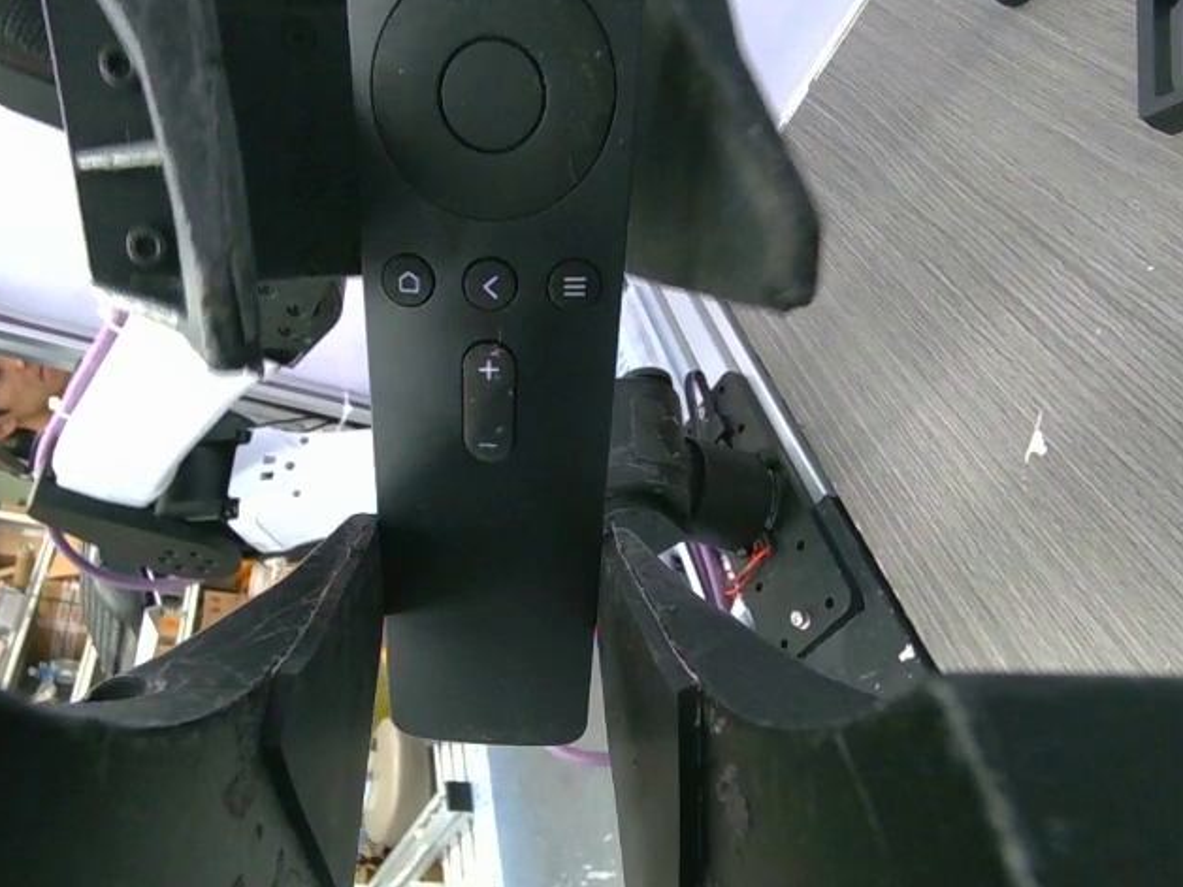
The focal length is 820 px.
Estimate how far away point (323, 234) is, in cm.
15.7
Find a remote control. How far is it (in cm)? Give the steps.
Position in the image: (488, 362)
Opposite edges: (370, 364), (615, 364)
Size in the image = 615 - 370 = 245 px
Real size ≈ 3.7 cm
Depth = focal length · real size / size in the image = 820 · 3.7 / 245 = 12.4 cm
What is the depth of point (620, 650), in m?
0.12
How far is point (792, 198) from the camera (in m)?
0.10
